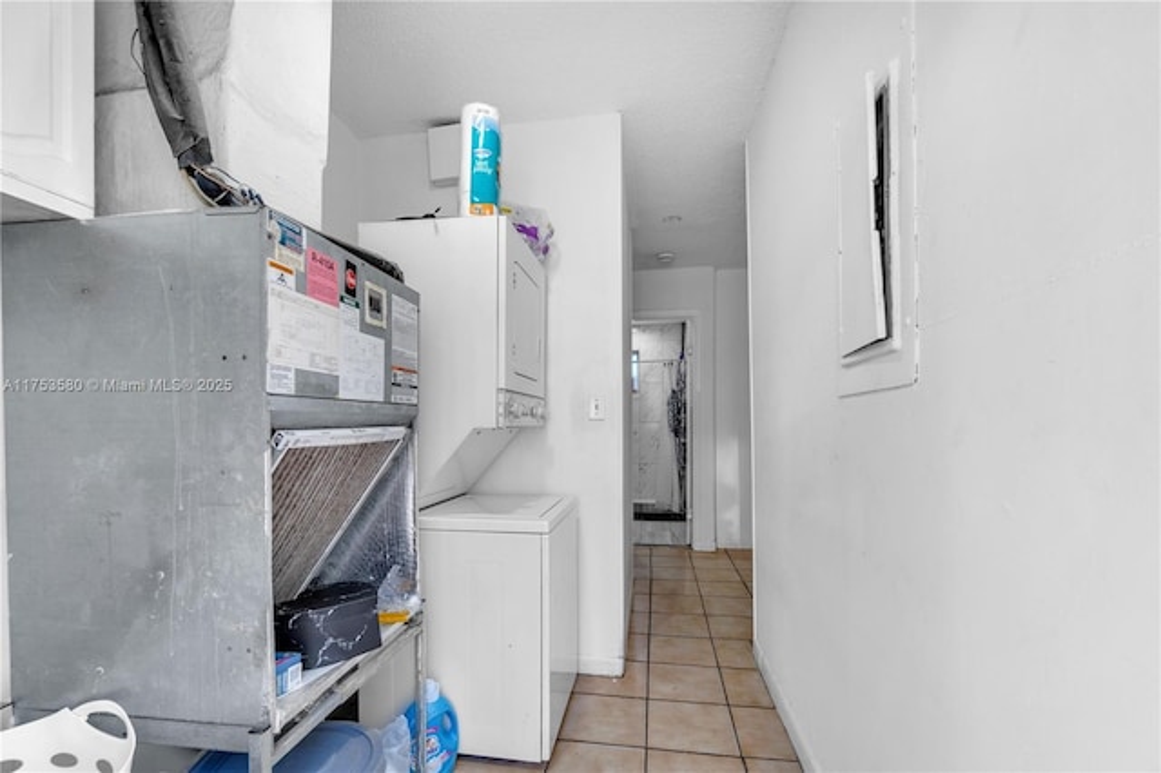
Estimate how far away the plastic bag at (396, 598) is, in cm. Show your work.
Edges: (398, 564), (398, 624)
Actual size: about 17.3 cm
Size in the image = 624 - 564 = 60 px
Focal length: about 550 px
Distance from the camera = focal length * actual size / size in the image = 550 * 17.3 / 60 = 158.6 cm
